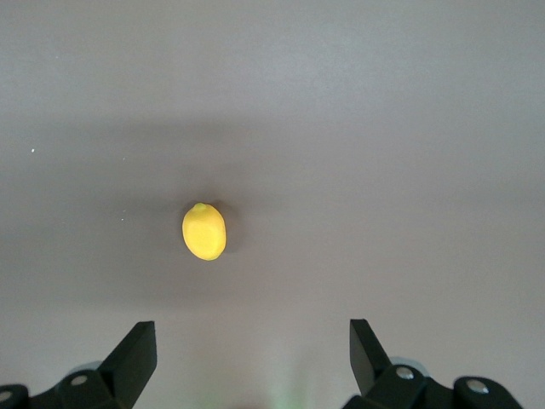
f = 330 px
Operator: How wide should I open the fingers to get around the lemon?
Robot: 63 mm, roughly.
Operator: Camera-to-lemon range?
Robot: I'd say 480 mm.
